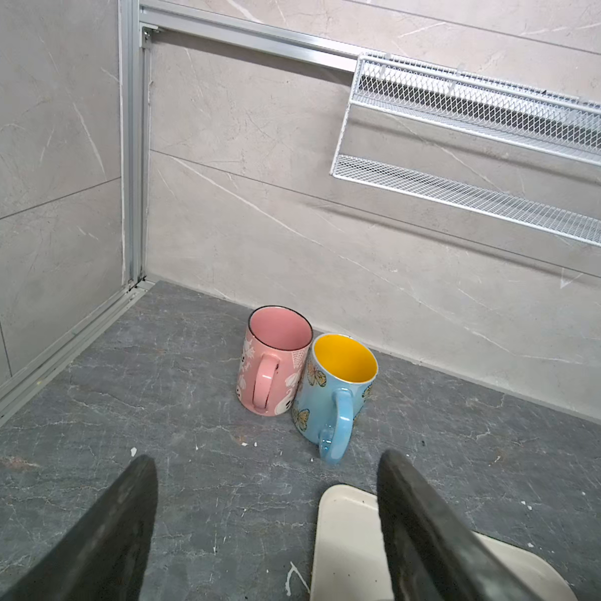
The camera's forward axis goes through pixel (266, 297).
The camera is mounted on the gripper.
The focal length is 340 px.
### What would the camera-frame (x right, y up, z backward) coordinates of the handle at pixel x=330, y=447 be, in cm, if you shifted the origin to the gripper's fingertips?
(6.8, -11.5, -27.3)

